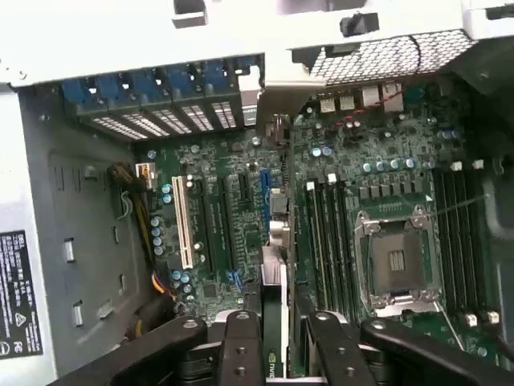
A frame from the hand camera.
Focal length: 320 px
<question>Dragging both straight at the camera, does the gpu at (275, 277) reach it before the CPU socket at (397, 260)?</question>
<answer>Yes.</answer>
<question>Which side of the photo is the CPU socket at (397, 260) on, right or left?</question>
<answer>Right.</answer>
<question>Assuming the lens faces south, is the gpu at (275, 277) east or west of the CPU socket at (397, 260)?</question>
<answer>East.</answer>
